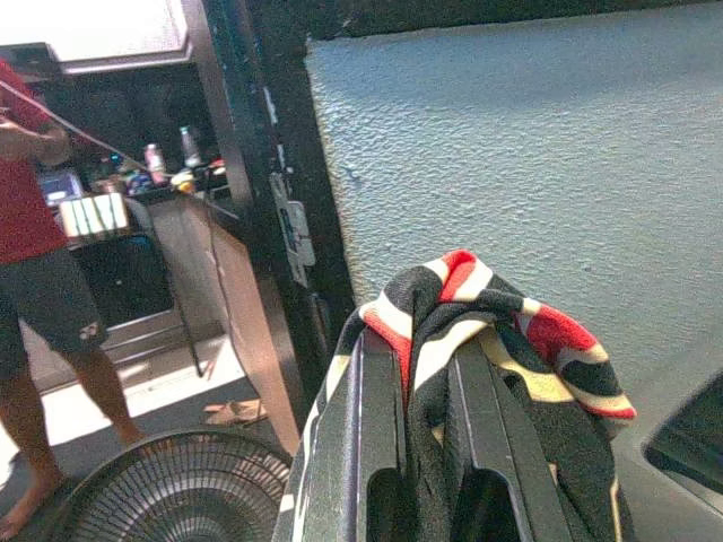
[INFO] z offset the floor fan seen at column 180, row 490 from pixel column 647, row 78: 223 mm
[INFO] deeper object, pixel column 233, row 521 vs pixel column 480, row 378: pixel column 233, row 521
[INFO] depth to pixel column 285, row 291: 301 mm
